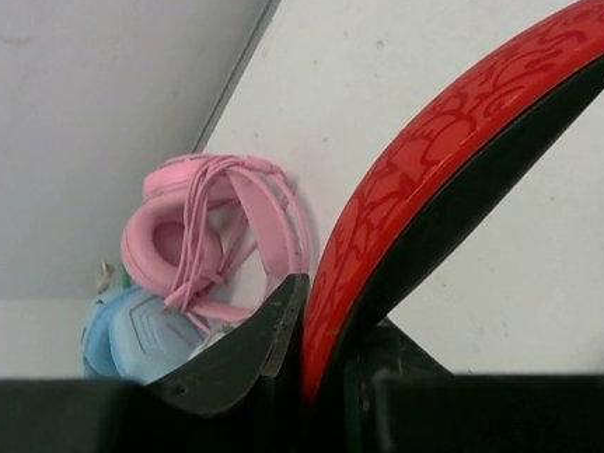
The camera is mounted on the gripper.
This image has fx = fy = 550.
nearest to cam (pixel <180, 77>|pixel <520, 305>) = pixel <520, 305>
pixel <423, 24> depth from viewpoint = 0.42m
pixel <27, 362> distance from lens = 0.73m
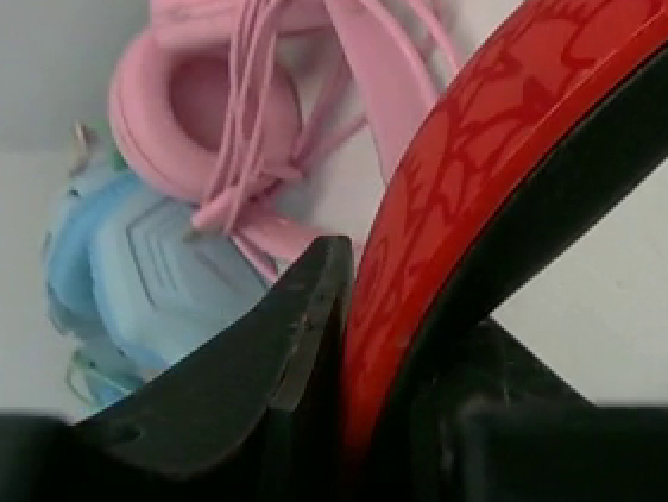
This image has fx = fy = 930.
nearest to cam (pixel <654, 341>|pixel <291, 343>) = pixel <291, 343>
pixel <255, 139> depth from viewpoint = 0.45m
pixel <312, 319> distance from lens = 0.11m
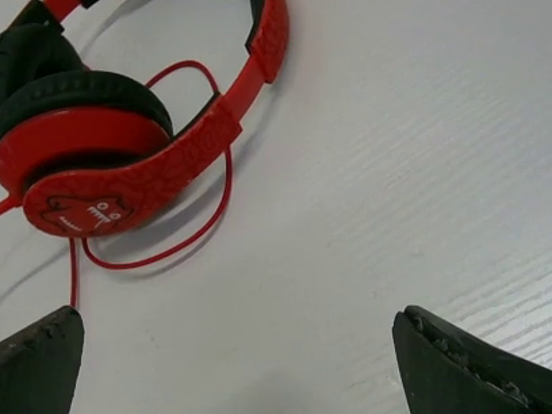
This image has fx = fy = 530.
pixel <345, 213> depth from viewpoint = 0.24m
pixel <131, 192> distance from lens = 0.24m
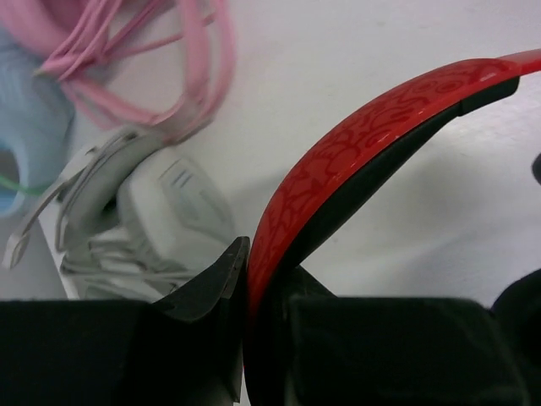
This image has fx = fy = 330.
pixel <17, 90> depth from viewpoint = 0.30m
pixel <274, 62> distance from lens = 0.31m
